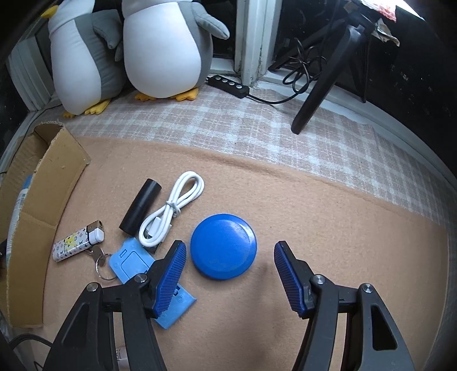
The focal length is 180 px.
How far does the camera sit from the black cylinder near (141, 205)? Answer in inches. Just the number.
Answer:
5
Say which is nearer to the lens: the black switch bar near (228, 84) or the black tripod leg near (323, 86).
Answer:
black tripod leg
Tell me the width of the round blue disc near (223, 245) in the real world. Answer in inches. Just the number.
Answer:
2
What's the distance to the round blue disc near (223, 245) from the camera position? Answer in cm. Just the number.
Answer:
12
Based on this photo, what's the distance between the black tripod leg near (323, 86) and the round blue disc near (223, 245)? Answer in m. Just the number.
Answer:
0.19
